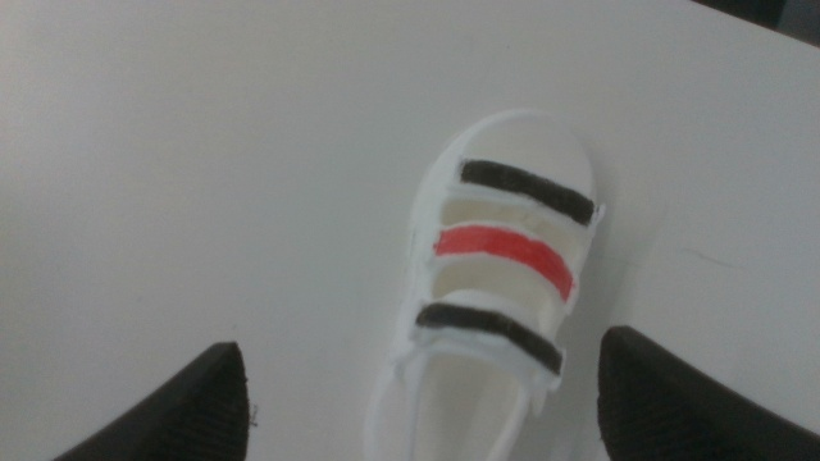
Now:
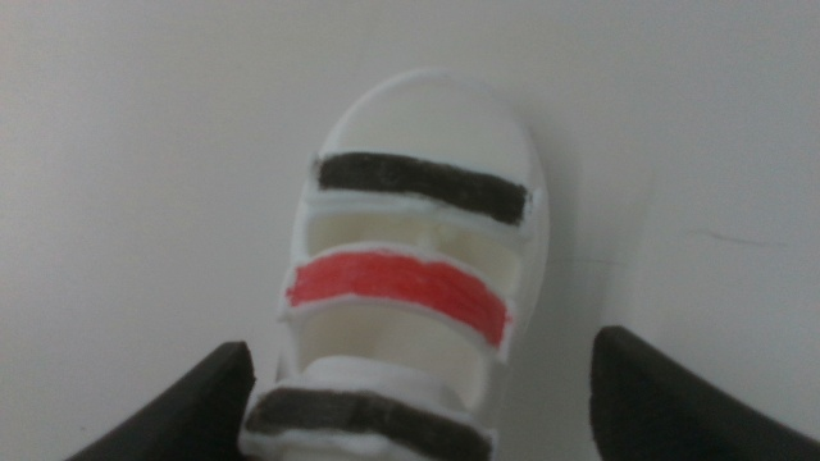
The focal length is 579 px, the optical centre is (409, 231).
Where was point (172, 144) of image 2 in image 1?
[326, 133]
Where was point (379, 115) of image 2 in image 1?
[499, 139]
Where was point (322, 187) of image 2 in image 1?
[463, 180]
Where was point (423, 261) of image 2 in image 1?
[530, 239]
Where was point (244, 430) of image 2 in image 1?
[410, 328]
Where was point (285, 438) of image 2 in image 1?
[443, 331]
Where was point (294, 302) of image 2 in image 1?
[438, 253]
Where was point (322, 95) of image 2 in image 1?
[440, 114]
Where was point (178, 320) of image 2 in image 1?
[314, 263]
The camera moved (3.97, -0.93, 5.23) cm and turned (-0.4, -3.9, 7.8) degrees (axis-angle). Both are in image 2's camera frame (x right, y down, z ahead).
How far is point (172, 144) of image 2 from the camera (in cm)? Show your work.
In image 1: (326, 133)
Lens distortion: small
With the camera's turn undone = (326, 133) rotated by (0.4, 3.9, -7.8) degrees = (353, 139)
Parallax in x = 353 − 172 = 181 px
Pixels from centre = 353 − 409 = -56 px
Depth = (focal length × move right − pixels from centre × move ahead) ÷ parallax = (579 × 3.97 − (-56) × 5.23) ÷ 181 = (2298.63 − (-292.88)) ÷ 181 = 2591.51 ÷ 181 = 14.3 cm
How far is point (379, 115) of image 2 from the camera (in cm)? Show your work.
In image 1: (499, 139)
Lens distortion: small
With the camera's turn undone = (499, 139) rotated by (0.4, 3.9, -7.8) degrees = (526, 119)
Parallax in x = 526 − 379 = 147 px
Pixels from centre = 526 − 409 = 117 px
Depth = (focal length × move right − pixels from centre × move ahead) ÷ parallax = (579 × 3.97 − 117 × 5.23) ÷ 147 = (2298.63 − 611.91) ÷ 147 = 1686.72 ÷ 147 = 11.5 cm
